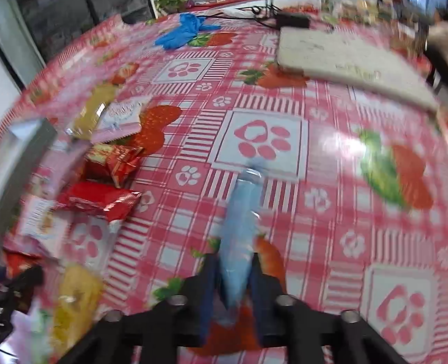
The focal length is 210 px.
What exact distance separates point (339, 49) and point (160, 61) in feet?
0.919

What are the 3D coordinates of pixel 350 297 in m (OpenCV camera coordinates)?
(0.080, 0.071, 0.102)

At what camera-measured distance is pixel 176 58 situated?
0.958 feet

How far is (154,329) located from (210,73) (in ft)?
0.880

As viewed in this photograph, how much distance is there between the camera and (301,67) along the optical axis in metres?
0.219

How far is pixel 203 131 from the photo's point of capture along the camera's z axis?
18.7 centimetres

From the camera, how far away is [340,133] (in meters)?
0.170

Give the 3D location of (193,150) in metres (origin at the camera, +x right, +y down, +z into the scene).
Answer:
(-0.026, -0.027, 0.177)

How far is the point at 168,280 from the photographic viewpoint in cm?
12.4

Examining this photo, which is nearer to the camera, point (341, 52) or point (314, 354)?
point (314, 354)

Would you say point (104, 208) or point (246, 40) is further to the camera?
point (246, 40)

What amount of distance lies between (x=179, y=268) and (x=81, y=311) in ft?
0.268

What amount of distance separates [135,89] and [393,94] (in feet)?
1.113

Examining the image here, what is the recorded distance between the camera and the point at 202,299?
0.250 feet

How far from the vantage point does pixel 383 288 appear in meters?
0.099

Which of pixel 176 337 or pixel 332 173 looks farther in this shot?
pixel 332 173

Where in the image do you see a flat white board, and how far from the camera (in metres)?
(344, 58), 0.233 metres

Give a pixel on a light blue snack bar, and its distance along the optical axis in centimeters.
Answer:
(241, 231), 11.7 centimeters

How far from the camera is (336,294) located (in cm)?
10.5
